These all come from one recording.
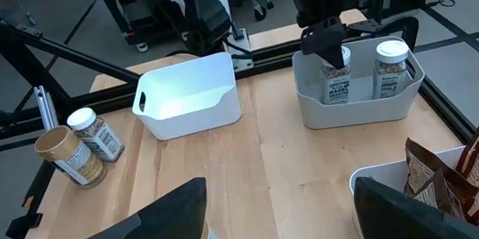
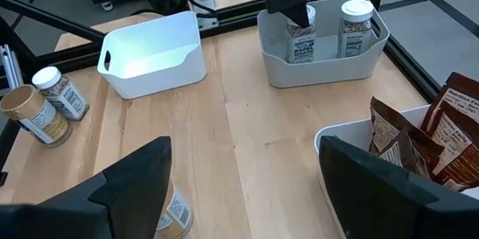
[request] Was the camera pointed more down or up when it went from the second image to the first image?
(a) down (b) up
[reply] b
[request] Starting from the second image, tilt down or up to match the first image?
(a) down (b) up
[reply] b
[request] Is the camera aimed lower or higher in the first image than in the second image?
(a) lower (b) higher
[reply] b
